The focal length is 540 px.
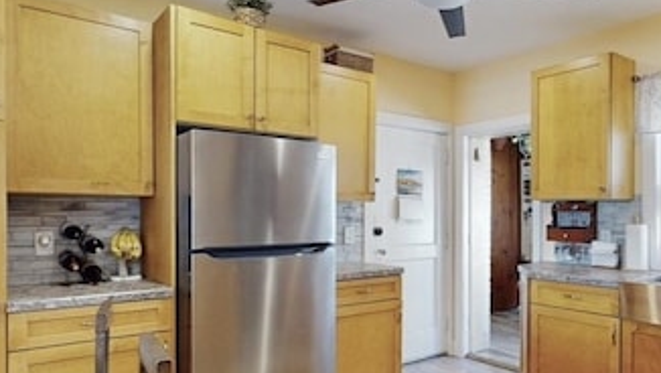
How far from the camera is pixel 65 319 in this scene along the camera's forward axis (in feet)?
8.23

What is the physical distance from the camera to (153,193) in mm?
2919

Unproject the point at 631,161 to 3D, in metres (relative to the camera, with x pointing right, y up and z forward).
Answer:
(1.89, 0.17, 3.07)

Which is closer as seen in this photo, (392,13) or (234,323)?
(234,323)

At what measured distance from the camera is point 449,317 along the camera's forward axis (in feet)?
14.6

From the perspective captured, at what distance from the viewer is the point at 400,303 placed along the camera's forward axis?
344cm

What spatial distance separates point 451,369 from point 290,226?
2.08 metres

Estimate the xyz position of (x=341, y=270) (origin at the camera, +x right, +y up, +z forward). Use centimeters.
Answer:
(9, -53, 334)

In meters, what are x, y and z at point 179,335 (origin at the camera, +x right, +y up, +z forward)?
(-0.68, -0.71, 2.67)

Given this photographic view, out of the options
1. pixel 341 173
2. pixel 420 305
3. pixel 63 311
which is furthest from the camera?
pixel 420 305

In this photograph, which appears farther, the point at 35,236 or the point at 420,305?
the point at 420,305

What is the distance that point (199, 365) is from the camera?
100 inches

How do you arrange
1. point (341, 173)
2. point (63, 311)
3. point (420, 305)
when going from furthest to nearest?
point (420, 305) → point (341, 173) → point (63, 311)

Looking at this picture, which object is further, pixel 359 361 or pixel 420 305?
pixel 420 305

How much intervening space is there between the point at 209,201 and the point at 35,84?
3.02 ft

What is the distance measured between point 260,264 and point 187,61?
40.9 inches

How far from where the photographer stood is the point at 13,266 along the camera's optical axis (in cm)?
291

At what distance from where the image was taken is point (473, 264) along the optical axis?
4.47 m

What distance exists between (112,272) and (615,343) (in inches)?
106

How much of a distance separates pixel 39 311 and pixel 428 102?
3.09 meters

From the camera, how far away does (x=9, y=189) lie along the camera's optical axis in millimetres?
2657

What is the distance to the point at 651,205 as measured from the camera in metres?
3.00

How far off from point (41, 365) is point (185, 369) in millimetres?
544
